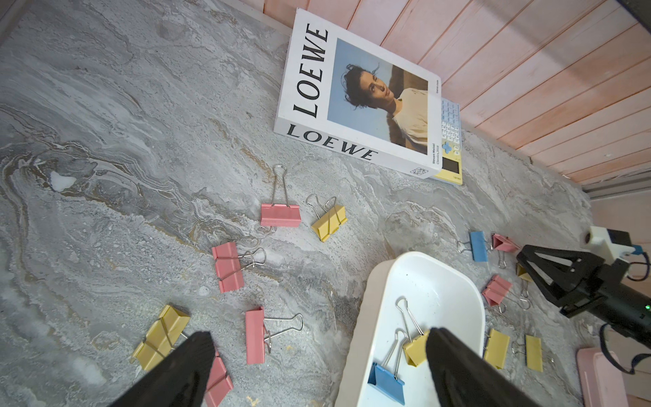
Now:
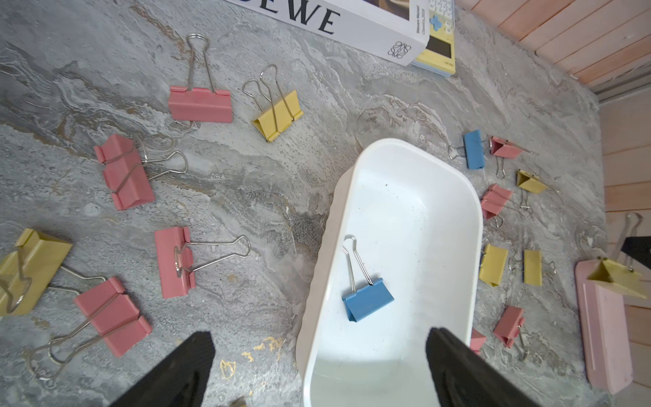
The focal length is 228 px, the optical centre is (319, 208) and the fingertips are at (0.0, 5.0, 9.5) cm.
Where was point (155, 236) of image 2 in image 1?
[245, 315]
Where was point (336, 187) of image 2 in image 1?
[369, 277]
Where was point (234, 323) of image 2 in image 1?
[288, 385]
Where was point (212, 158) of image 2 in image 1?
[282, 253]
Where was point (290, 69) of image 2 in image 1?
[339, 185]
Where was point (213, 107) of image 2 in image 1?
[289, 220]
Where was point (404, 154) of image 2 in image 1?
[423, 261]
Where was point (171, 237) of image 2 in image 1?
[258, 317]
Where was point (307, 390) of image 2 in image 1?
out of view
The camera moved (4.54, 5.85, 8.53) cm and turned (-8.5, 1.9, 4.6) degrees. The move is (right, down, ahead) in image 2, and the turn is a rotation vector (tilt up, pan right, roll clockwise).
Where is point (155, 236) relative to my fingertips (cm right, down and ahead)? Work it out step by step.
Match in image 1: (245, 315)
Lens distortion: small
Without the rotation = (245, 315) rotated by (8.5, -1.9, -4.6) degrees = (248, 283)
Disparity in x = 248 − 155 = 93 px
Pixels from centre = 248 − 319 = -71 px
Depth = (focal length × move right − pixels from centre × move ahead) / disparity = (228 × 4.54 − (-71) × 8.53) / 93 = (1035.12 − (-605.63)) / 93 = 1640.75 / 93 = 17.6 cm
Right of the camera = (x − centre x) × depth / focal length = (155 − 319) × 17.6 / 228 = -12.7 cm
Down from the camera = (y − centre y) × depth / focal length = (236 − 208) × 17.6 / 228 = 2.2 cm
Offset = (right, down, depth) − fingertips = (-12.7, 2.2, 17.6) − (0.0, 5.0, 9.5) = (-12.7, -2.8, 8.1) cm
If I closed now, would that point be between the fingertips? no
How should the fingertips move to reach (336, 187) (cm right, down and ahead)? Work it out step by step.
Match in image 1: (369, 277)
Lens distortion: small, but non-square pixels can throw off triangulation
Depth ≈ 24.0 cm
Right of the camera ≈ 1.8 cm
Down from the camera ≈ -2.0 cm
Offset = (right, down, depth) − fingertips = (1.8, -2.0, 24.0) − (0.0, 5.0, 9.5) = (1.8, -7.0, 14.5) cm
If I closed now, would that point be between the fingertips? no
